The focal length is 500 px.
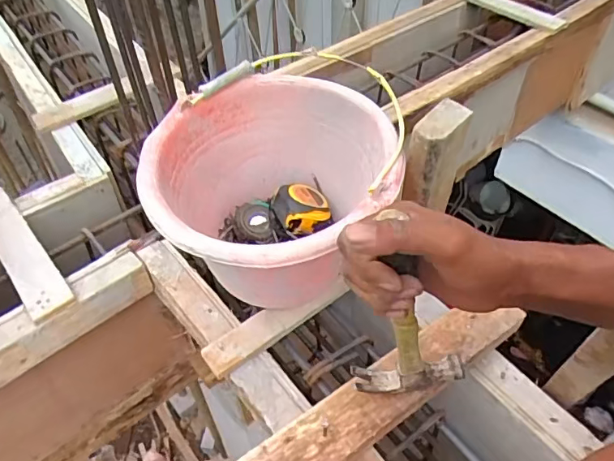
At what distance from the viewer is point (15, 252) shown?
0.687 metres

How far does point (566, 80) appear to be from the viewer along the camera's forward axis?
146.2cm

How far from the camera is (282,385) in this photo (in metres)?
0.603

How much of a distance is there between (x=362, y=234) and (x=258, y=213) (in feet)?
1.316

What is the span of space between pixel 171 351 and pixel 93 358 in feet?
0.522

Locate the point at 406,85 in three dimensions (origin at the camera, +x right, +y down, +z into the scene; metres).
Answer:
(0.216, -0.314, 1.089)

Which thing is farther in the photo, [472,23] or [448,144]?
[472,23]

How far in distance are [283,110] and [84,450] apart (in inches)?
32.30

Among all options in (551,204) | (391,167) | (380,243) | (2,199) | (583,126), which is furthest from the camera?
(551,204)

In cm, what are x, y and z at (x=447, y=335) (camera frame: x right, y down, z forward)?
(16.5, 12.4, 59.4)

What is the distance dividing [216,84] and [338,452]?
1.391 feet

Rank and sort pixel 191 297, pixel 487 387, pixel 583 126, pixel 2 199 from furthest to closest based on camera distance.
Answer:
pixel 583 126
pixel 2 199
pixel 191 297
pixel 487 387

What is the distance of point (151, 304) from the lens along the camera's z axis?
83.7 centimetres

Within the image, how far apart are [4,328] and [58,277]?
8.7 cm

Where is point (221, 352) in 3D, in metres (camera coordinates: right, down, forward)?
(-0.106, 0.150, 0.614)

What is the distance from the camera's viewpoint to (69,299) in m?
0.647

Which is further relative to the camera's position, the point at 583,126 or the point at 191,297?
the point at 583,126

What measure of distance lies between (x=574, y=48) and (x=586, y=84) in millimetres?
374

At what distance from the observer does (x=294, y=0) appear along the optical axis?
2.287 meters

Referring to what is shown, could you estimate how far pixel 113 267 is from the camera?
692 mm

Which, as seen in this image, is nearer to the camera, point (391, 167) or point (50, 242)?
point (391, 167)

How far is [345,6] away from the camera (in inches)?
85.78

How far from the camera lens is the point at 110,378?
0.865m
